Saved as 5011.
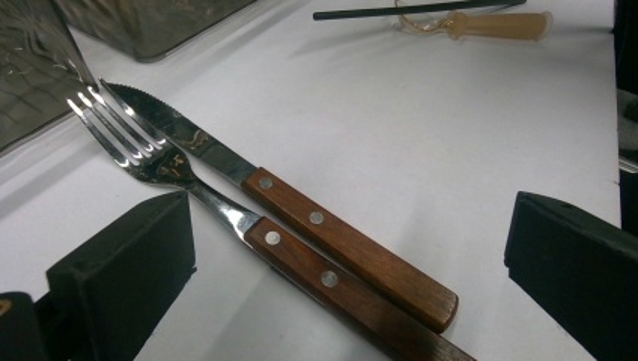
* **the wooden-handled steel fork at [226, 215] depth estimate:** 136 mm.
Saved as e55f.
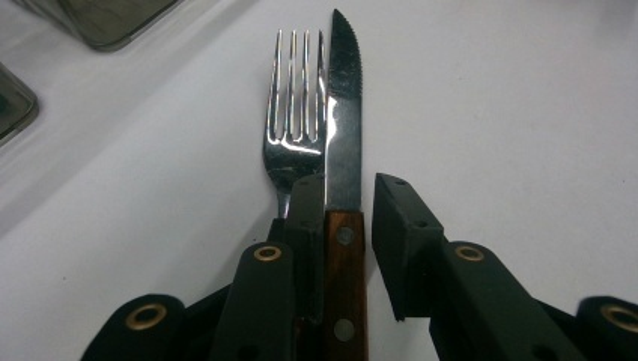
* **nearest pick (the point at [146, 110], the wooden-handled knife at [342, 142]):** The wooden-handled knife at [342, 142].
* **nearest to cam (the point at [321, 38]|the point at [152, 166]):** The point at [152, 166].
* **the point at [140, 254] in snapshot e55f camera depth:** 107 mm.
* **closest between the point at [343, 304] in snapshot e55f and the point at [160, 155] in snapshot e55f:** The point at [343, 304] in snapshot e55f.
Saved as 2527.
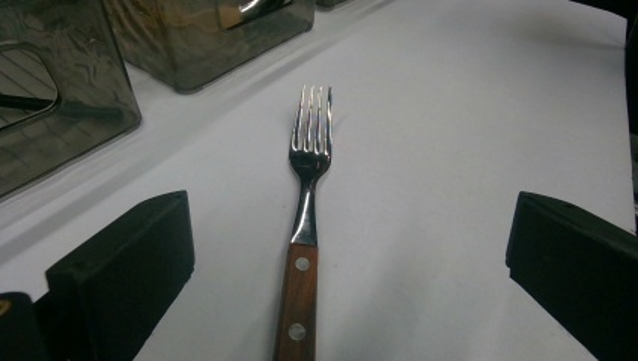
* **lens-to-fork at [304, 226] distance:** 150 mm.
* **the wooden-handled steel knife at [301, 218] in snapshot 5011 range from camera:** 132 mm.
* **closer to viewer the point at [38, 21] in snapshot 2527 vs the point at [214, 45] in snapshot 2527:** The point at [38, 21] in snapshot 2527.
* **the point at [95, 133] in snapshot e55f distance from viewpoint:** 126 mm.
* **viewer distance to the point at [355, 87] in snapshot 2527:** 240 mm.
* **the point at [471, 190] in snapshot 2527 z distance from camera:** 184 mm.
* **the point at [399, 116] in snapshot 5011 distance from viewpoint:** 190 mm.
